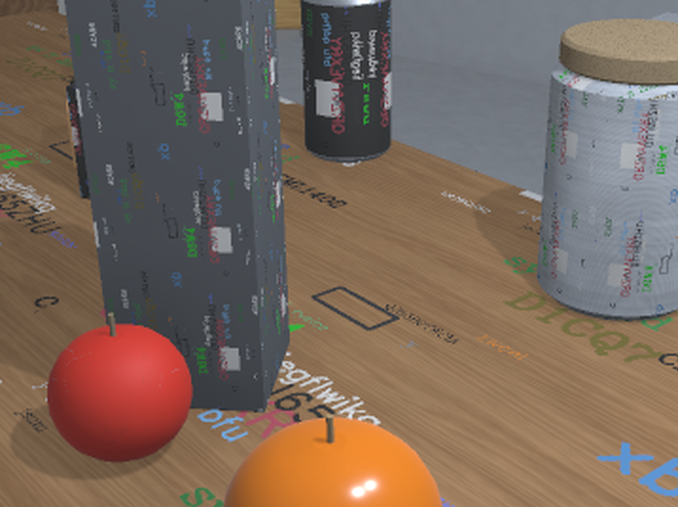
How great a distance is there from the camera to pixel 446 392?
53.2cm

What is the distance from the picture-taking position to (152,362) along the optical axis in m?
0.464

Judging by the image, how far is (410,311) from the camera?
24.00 inches

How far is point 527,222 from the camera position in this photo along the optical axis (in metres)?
0.720

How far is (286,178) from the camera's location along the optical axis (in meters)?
0.800

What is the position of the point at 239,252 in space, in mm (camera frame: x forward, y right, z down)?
(484, -44, 0)

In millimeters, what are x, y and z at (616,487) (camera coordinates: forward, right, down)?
(460, 118, 99)

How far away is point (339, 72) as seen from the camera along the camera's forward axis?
79.6 centimetres

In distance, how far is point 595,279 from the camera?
0.583m

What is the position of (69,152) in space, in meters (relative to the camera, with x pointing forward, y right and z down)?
(0.860, -0.209, -0.078)

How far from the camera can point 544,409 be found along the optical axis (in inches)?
20.31

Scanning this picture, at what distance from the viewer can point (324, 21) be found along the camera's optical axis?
0.784 meters
